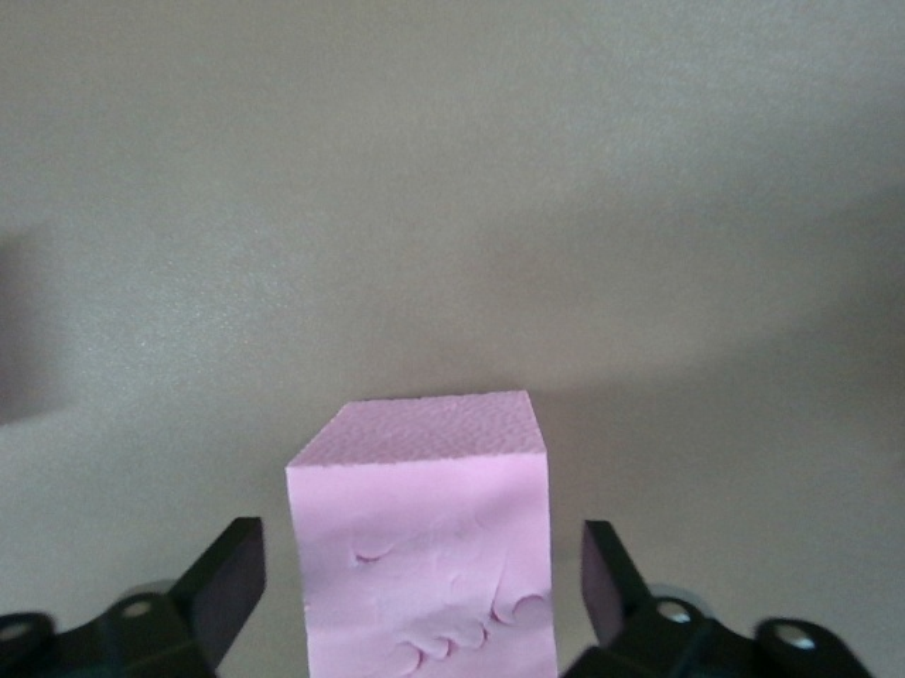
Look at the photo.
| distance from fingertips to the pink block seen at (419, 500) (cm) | 5.2 |
